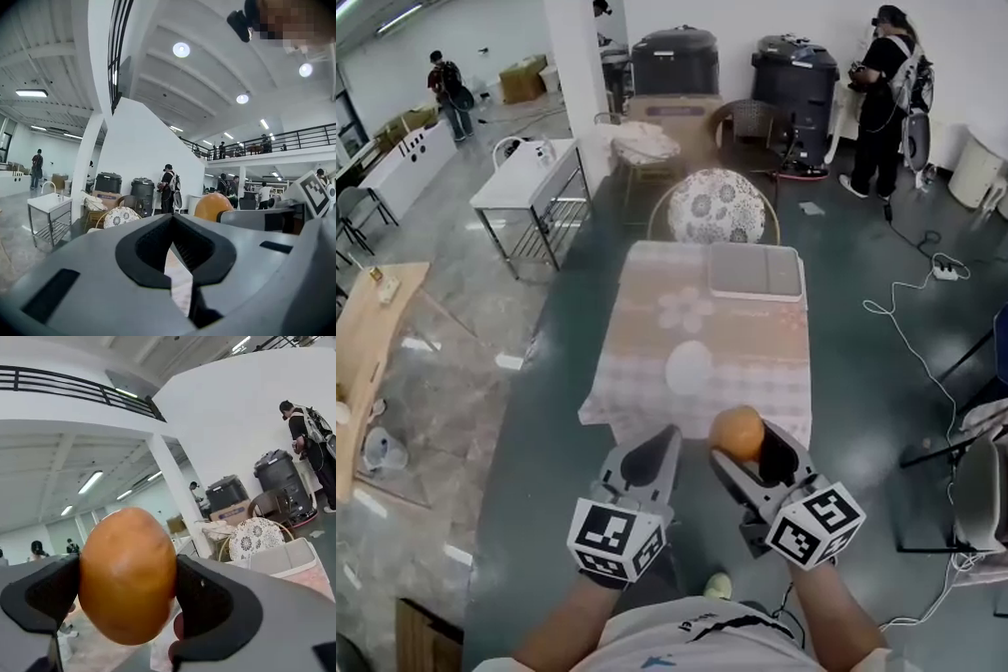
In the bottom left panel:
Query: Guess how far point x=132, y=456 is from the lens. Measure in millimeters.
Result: That's 3207 millimeters.
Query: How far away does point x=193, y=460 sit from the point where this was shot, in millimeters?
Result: I'd estimate 2981 millimeters.
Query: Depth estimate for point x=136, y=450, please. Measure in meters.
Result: Roughly 3.098 meters from the viewpoint.
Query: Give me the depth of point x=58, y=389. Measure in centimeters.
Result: Close to 118.4 centimeters.
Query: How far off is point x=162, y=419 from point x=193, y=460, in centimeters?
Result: It comes to 130.0 centimeters.
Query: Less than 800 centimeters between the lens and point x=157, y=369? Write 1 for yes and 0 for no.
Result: 1
